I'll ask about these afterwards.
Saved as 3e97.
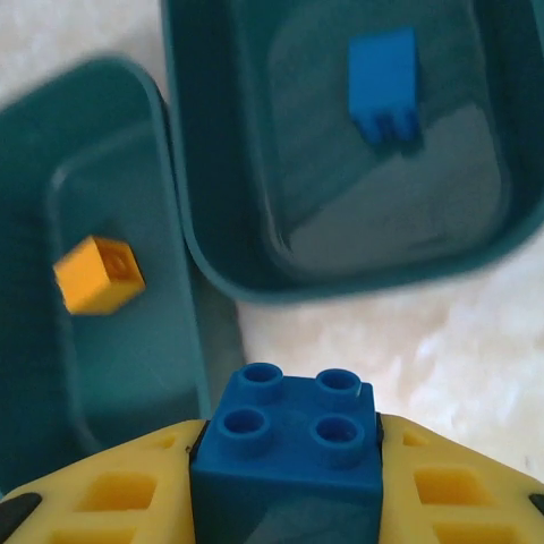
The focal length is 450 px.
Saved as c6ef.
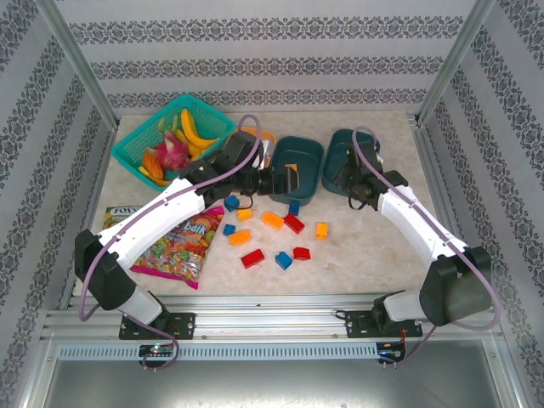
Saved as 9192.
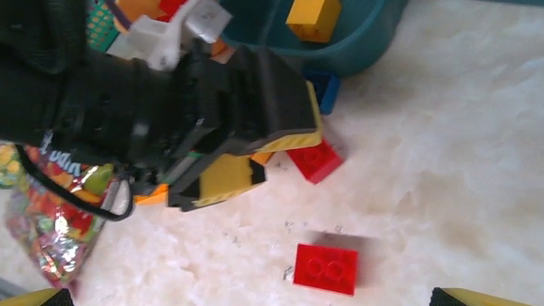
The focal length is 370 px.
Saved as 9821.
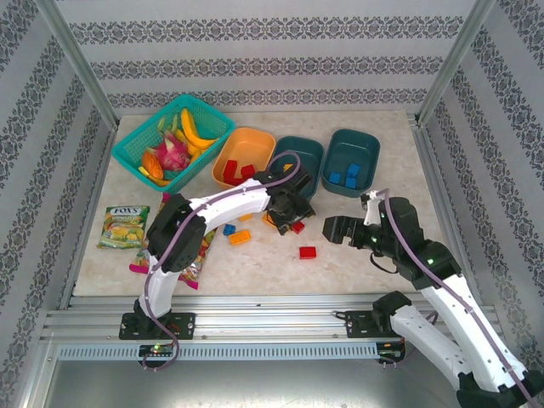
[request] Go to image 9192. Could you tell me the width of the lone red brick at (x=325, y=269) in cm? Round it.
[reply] To grasp the lone red brick at (x=325, y=269), the gripper must open about 3 cm.
